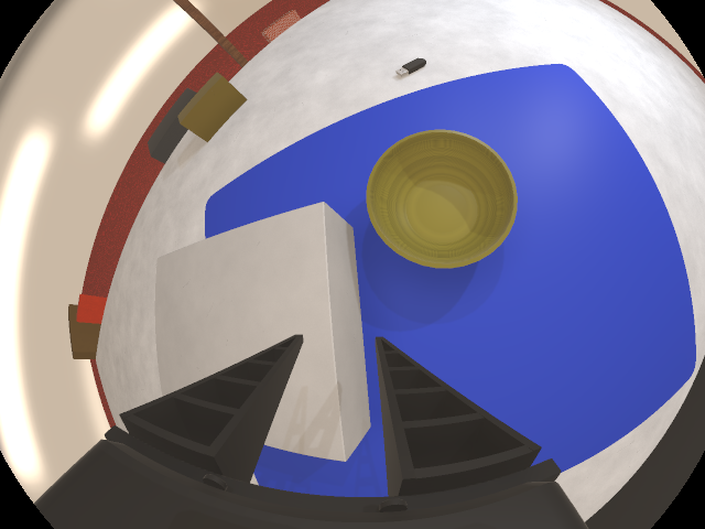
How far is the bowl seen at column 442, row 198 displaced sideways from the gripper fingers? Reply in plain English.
Measured sideways from the fingers, the position of the bowl seen at column 442, row 198 is 0.084 meters right.
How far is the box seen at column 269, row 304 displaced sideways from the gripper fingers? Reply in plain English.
Measured sideways from the fingers, the position of the box seen at column 269, row 304 is 0.056 meters left.
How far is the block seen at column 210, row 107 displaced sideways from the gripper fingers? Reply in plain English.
Measured sideways from the fingers, the position of the block seen at column 210, row 107 is 0.244 meters left.
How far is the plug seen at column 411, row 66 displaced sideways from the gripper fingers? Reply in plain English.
Measured sideways from the fingers, the position of the plug seen at column 411, row 66 is 0.077 meters right.
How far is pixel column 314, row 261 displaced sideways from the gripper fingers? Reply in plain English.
Measured sideways from the fingers, the position of pixel column 314, row 261 is 0.020 meters left.
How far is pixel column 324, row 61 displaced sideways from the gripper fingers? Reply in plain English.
Measured sideways from the fingers, the position of pixel column 324, row 61 is 0.045 meters left.
